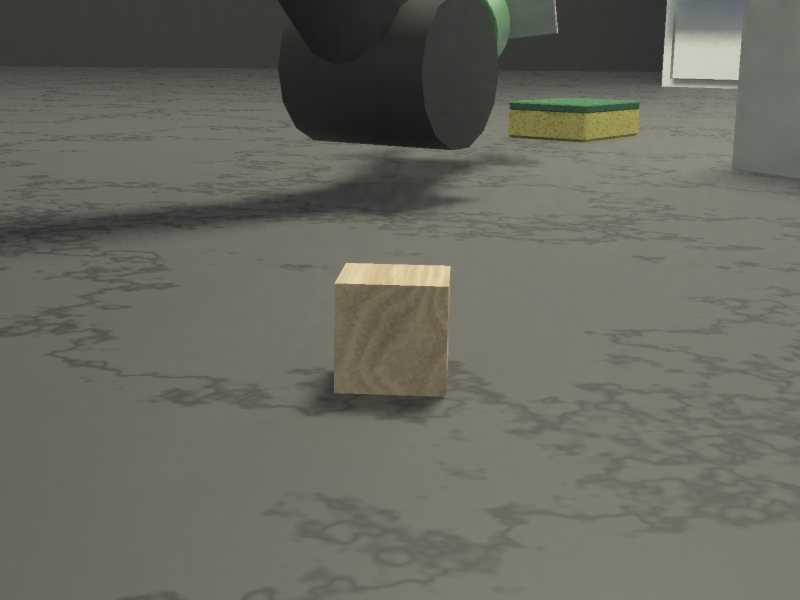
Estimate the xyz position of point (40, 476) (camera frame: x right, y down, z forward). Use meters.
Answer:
(-0.056, 0.027, 0.186)

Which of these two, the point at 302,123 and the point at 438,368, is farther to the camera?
the point at 302,123

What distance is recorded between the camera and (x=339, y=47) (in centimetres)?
48.9

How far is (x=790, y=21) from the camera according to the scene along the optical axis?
0.632 m

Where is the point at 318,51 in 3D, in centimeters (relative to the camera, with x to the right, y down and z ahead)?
(-3.4, -10.3, 49.7)

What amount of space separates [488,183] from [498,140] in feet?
0.880

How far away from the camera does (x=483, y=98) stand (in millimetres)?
521

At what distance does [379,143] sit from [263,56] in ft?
7.732

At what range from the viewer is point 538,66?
121.50 inches

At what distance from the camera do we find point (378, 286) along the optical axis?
0.228 m

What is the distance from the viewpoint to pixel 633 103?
0.901m

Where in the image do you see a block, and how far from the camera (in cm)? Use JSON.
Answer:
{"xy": [391, 329], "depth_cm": 22.9}

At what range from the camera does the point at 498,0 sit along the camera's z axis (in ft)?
2.168

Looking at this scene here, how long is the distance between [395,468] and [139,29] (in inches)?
103.58

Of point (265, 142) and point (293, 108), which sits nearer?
point (293, 108)

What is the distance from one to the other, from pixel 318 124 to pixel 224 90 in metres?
1.098

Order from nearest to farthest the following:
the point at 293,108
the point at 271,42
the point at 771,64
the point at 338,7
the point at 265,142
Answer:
the point at 338,7 < the point at 293,108 < the point at 771,64 < the point at 265,142 < the point at 271,42

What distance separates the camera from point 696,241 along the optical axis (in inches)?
16.64
